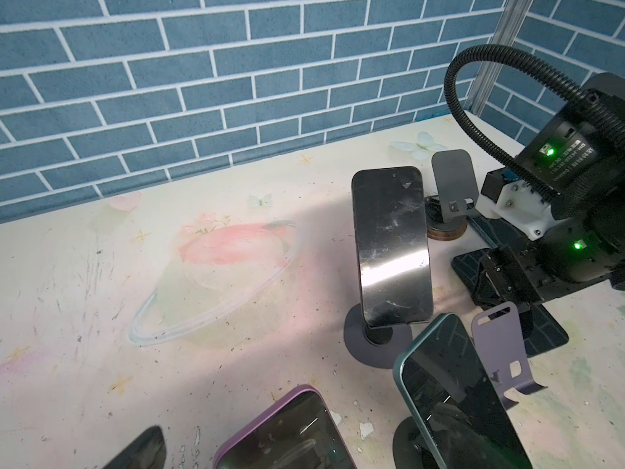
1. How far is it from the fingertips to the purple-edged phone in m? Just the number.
0.088
